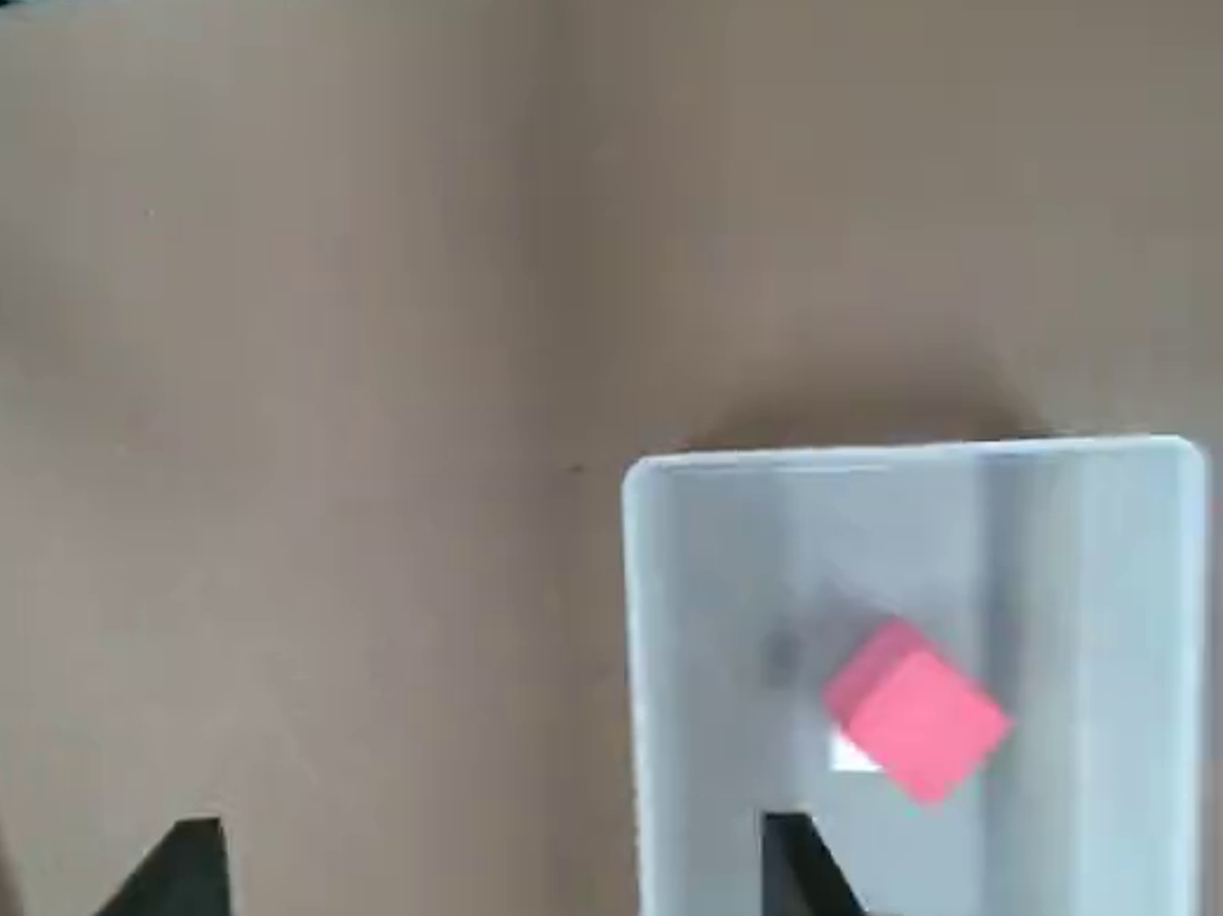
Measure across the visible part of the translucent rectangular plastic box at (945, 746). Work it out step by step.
Physical span ≈ 24.4 cm
Endpoints: (636, 760), (1204, 736)
Apparent span = √((1204 - 636)² + (760 - 736)²) = 569 px
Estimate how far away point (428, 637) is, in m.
0.533
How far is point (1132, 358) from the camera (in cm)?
45.7
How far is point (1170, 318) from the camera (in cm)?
45.2
